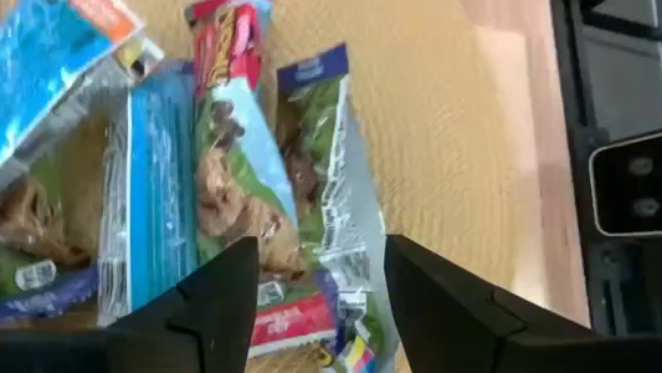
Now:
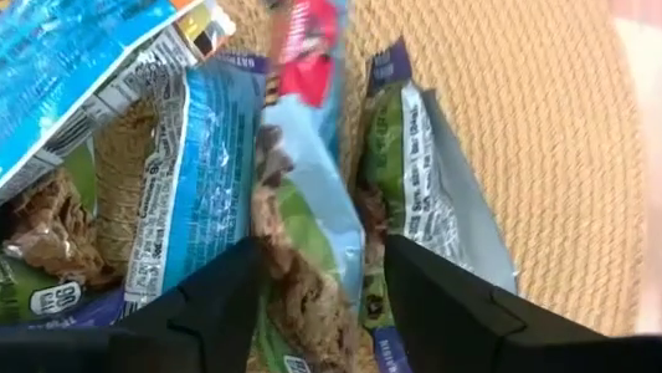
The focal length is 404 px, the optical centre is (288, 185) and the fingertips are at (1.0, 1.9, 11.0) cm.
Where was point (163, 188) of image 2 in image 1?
[120, 172]
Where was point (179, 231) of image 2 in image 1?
[138, 204]
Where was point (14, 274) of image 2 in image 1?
out of view
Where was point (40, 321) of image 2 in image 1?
[25, 296]
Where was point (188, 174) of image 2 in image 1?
[139, 159]
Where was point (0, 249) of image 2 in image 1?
out of view
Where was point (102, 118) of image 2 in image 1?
[59, 130]
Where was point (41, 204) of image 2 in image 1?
[15, 199]
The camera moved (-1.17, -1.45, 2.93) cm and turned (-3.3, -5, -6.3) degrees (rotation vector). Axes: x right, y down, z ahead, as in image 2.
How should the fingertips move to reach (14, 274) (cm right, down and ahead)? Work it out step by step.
In image 1: out of view, so can't triangulate
Estimated depth ≈ 9.7 cm
Right of the camera = (x - centre x) · depth / focal length = (14 - 288) · 9.7 / 404 = -6.6 cm
Down from the camera = (y - centre y) · depth / focal length = (274 - 185) · 9.7 / 404 = 2.1 cm
Offset = (right, down, depth) - fingertips = (-6.6, 2.1, 9.7) - (1.0, 1.9, 11.0) = (-7.6, 0.2, -1.3) cm
Would the fingertips close on that exact spot? no
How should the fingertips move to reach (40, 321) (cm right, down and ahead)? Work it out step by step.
In image 1: (25, 296)
Lens distortion: small
Without the rotation = (25, 296) rotated by (3.3, 5, 6.3) degrees = (67, 241)
Disparity in y = 241 - 321 = -80 px
Pixels from centre = 241 - 185 = 56 px
Depth = (focal length · move down - pixels from centre · move ahead) / disparity = (404 · (-1.45) - 56 · 2.93) / (-80) = (-585.8 - 164.08) / (-80) = -749.88 / (-80) = 9.4 cm
Right of the camera = (x - centre x) · depth / focal length = (40 - 288) · 9.4 / 404 = -5.8 cm
Down from the camera = (y - centre y) · depth / focal length = (321 - 185) · 9.4 / 404 = 3.2 cm
Offset = (right, down, depth) - fingertips = (-5.8, 3.2, 9.4) - (1.0, 1.9, 11.0) = (-6.8, 1.3, -1.6) cm
Would the fingertips close on that exact spot? no
